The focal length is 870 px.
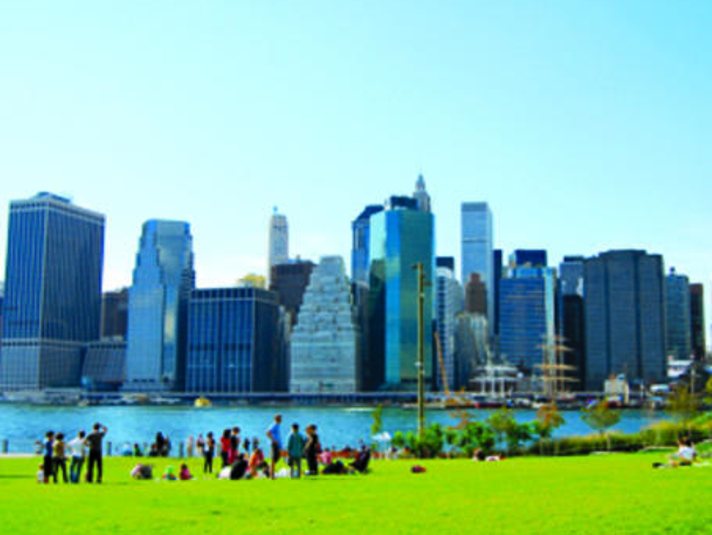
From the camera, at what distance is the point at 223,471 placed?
28.1 meters

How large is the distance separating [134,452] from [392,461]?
62.6 feet

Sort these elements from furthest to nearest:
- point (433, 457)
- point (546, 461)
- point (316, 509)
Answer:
point (433, 457) > point (546, 461) > point (316, 509)

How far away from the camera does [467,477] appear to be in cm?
2356

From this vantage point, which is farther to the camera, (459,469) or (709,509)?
(459,469)

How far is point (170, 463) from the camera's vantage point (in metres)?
40.7

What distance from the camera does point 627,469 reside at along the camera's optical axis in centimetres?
2453

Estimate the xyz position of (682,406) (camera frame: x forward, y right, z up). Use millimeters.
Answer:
(53778, 20399, -8684)

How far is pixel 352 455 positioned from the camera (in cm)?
4078

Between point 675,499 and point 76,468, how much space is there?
1921 cm

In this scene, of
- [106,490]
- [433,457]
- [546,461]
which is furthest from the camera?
[433,457]

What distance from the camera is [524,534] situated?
12858 millimetres

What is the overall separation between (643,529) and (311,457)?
598 inches

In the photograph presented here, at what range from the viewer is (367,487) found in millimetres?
21156

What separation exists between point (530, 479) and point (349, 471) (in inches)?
322

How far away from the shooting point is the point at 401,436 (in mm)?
43353

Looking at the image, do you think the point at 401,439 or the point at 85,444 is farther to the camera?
the point at 401,439

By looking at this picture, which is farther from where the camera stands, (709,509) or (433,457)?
(433,457)

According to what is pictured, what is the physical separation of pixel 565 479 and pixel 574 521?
25.7ft

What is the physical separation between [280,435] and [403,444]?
17.6 m

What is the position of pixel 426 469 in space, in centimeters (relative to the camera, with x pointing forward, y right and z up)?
(2930, 239, -680)

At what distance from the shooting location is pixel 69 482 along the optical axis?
27.3m

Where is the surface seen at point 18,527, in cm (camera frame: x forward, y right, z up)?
(1524, -581, -448)
